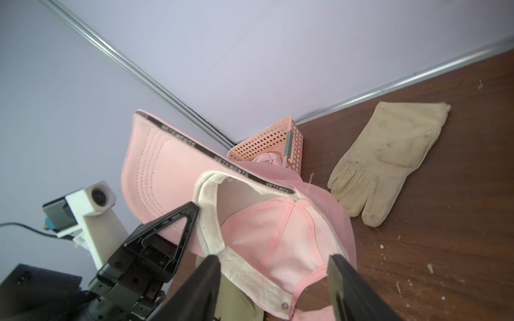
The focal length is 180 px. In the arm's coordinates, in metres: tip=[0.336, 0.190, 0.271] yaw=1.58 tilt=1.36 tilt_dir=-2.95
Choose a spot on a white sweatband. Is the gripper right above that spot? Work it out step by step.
White sweatband: pixel (211, 222)
Where the gripper would land: below the picture
Offset right in the picture ~ -0.114 m
Offset up in the picture ~ 0.079 m
Picture right, in the arm's axes = (cos(yaw), sin(yaw)) = (cos(1.58), sin(1.58)) = (-0.009, 1.000)
Picture up, in the arm's axes = (-sin(yaw), cos(yaw)) = (-1.000, -0.009)
Move = offset right * picture right + offset up * picture up = -0.114 * (-0.009, 1.000) + 0.079 * (-1.000, -0.009) = (-0.078, -0.115) m
Target = tip + move = (0.336, 0.190) + (-0.078, -0.115) = (0.258, 0.075) m
Length of the move = sqrt((-0.078)**2 + (-0.115)**2) = 0.139 m
Lined up (within 0.02 m)? 0.139 >= 0.02, so no
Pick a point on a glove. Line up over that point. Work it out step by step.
Glove: pixel (389, 155)
Where the gripper would land: below the picture
Offset right in the picture ~ 0.095 m
Offset up in the picture ~ 0.215 m
Picture right, in the arm's axes = (cos(yaw), sin(yaw)) = (cos(1.58), sin(1.58)) = (-0.009, 1.000)
Picture up, in the arm's axes = (-sin(yaw), cos(yaw)) = (-1.000, -0.009)
Move = offset right * picture right + offset up * picture up = 0.095 * (-0.009, 1.000) + 0.215 * (-1.000, -0.009) = (-0.216, 0.093) m
Target = tip + move = (0.336, 0.190) + (-0.216, 0.093) = (0.120, 0.283) m
Length of the move = sqrt((-0.216)**2 + 0.093**2) = 0.235 m
Already lined up (within 0.02 m)? 0.235 >= 0.02, so no
